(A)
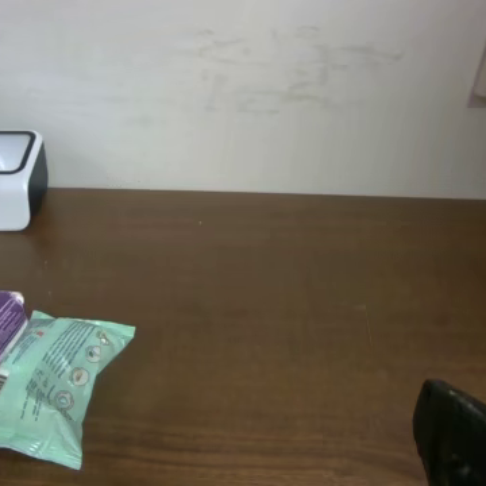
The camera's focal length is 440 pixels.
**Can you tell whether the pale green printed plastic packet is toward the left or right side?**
Left

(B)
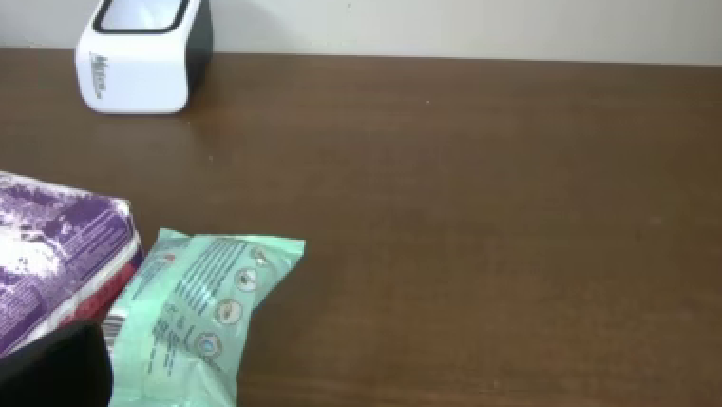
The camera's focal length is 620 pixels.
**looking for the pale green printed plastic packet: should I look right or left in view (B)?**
Left

